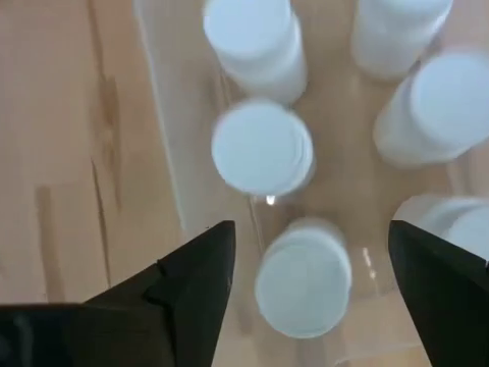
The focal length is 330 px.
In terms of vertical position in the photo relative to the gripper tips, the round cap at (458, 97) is further up.
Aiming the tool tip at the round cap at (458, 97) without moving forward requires 52 mm to the right and 42 mm up.
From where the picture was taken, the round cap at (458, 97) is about 122 mm away.
